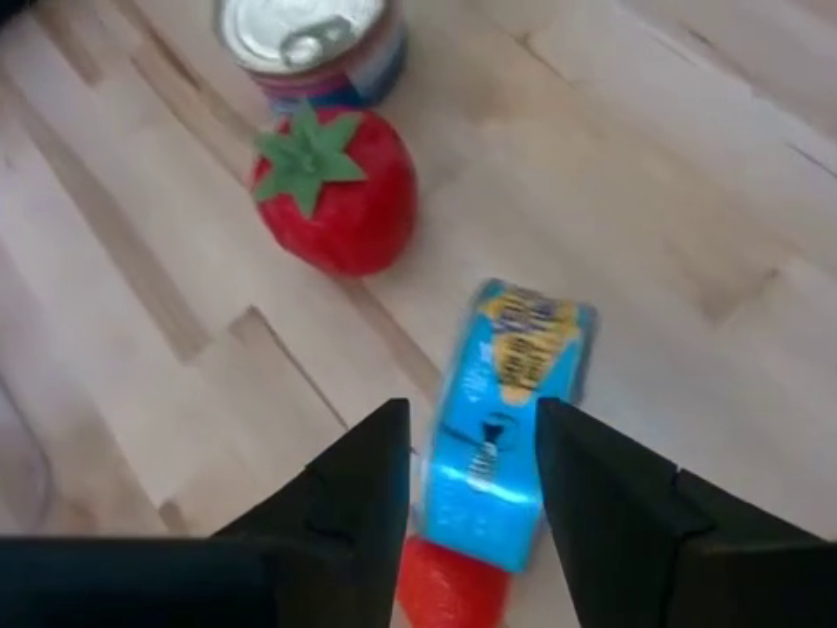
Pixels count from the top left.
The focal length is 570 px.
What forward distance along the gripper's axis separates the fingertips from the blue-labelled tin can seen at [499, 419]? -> 2.5 centimetres or so.
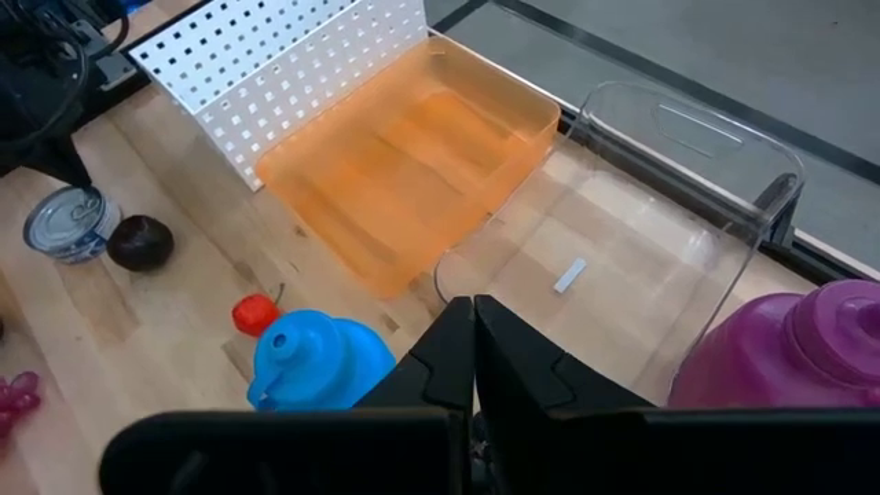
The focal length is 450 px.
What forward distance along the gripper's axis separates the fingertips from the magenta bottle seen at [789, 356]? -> 8.8 centimetres or so.
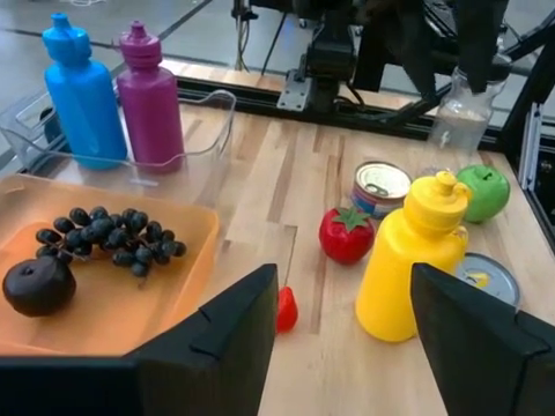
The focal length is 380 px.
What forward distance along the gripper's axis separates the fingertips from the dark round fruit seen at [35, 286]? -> 19.8 centimetres or so.
